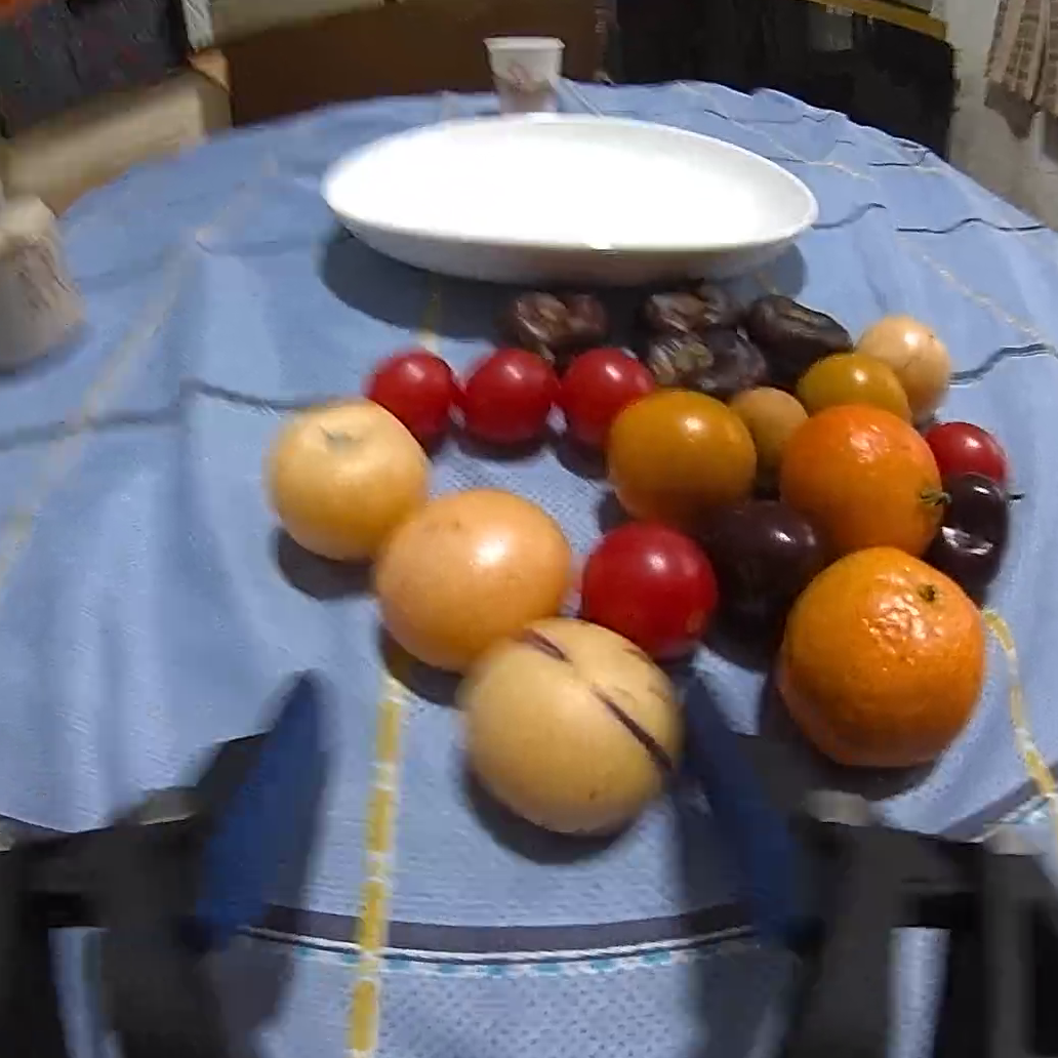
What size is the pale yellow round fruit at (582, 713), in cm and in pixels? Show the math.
Actual size ≈ 3.7 cm
Edge pixels: (498, 798), (643, 653)
Apparent size = √((643 − 498)² + (798 − 653)²) = 205 px
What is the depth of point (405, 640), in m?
0.13
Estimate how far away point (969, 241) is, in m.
0.32
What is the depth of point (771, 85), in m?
1.16
